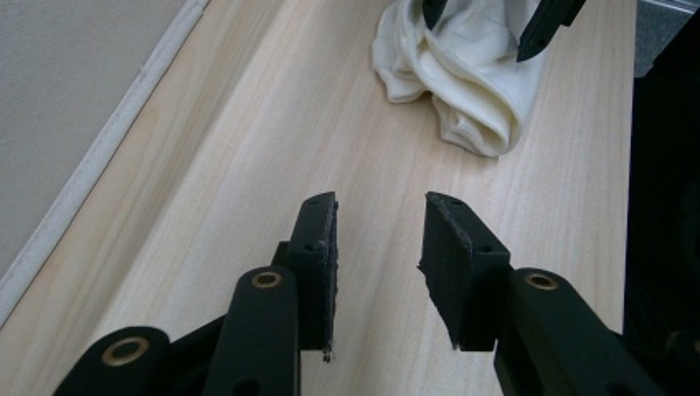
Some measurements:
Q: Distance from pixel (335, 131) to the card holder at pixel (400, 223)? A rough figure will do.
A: Not in frame.
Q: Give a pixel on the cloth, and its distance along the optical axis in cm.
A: (461, 75), 16 centimetres
